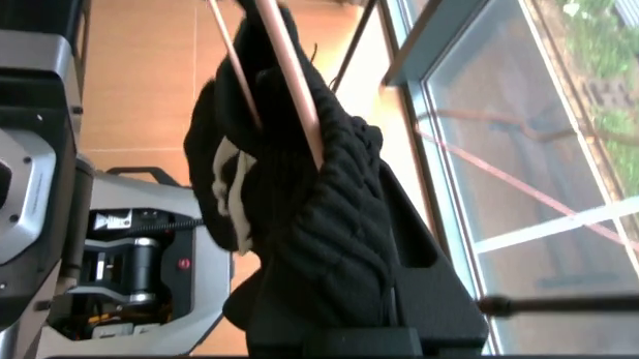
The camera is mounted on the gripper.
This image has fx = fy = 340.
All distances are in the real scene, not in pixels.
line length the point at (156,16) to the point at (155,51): 0.18 m
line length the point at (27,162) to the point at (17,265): 0.10 m
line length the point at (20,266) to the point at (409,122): 1.39 m
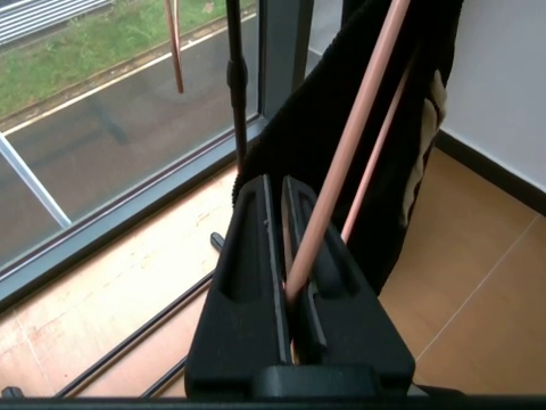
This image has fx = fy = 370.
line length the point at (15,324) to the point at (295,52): 1.24 m
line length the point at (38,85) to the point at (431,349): 1.24 m
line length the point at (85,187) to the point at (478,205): 1.40 m
